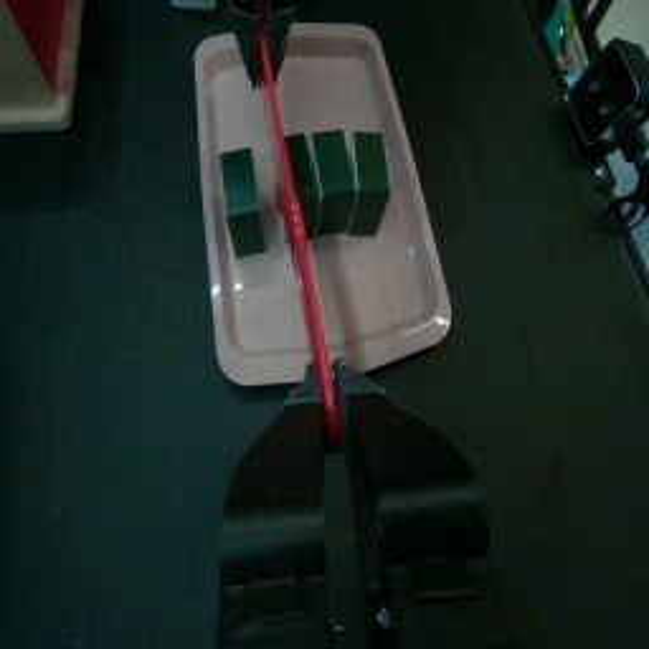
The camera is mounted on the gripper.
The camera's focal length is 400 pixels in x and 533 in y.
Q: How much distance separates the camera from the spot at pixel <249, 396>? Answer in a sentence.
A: The range from the camera to the spot at pixel <249, 396> is 230 mm.
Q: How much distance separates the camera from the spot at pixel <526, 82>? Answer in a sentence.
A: The range from the camera to the spot at pixel <526, 82> is 322 mm.
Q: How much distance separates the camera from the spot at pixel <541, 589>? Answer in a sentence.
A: The range from the camera to the spot at pixel <541, 589> is 215 mm.
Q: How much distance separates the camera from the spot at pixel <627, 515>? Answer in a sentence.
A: The range from the camera to the spot at pixel <627, 515> is 231 mm.
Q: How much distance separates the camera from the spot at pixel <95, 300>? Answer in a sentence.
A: The range from the camera to the spot at pixel <95, 300> is 238 mm.
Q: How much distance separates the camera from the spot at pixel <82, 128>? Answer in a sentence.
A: The range from the camera to the spot at pixel <82, 128> is 271 mm.
